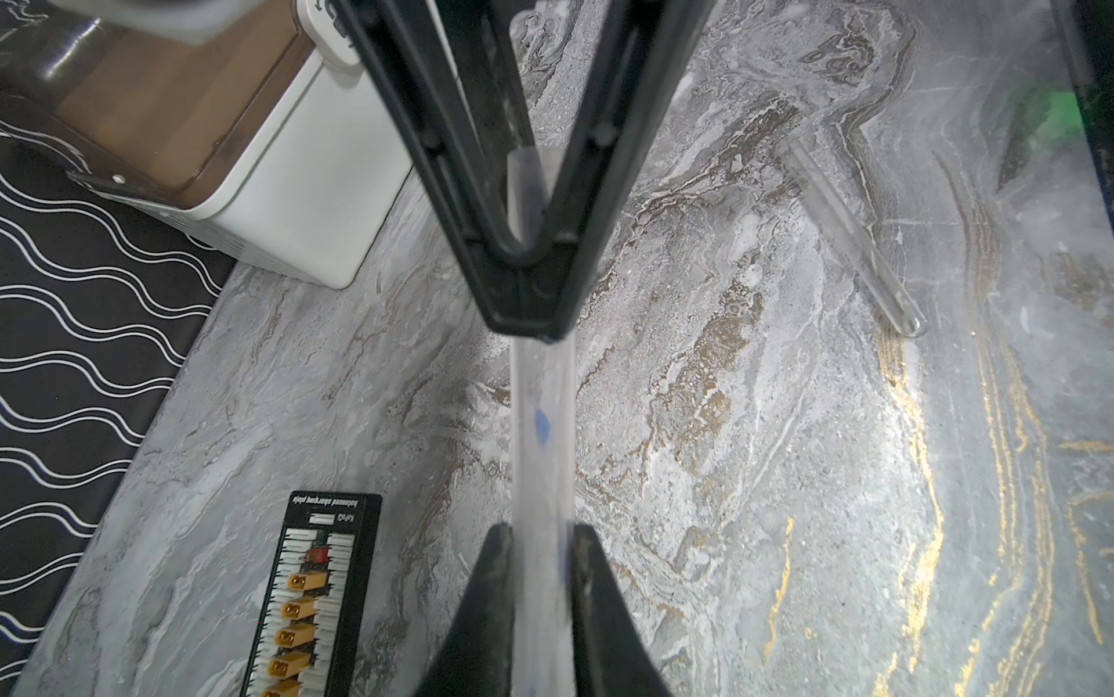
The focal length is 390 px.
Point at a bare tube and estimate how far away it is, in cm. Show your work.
Pixel: (845, 236)
Edges: (779, 147), (920, 333)
Apparent size = √((920 − 779)² + (333 − 147)²) = 233 px
Real size ≈ 14.8 cm
Distance from the camera = focal length × real size ÷ apparent size = 390 × 14.8 ÷ 233 = 24.8 cm
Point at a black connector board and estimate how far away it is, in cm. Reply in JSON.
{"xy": [319, 597], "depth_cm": 25.2}
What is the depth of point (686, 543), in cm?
21.9
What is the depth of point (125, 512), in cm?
35.3
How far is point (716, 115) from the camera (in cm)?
31.6
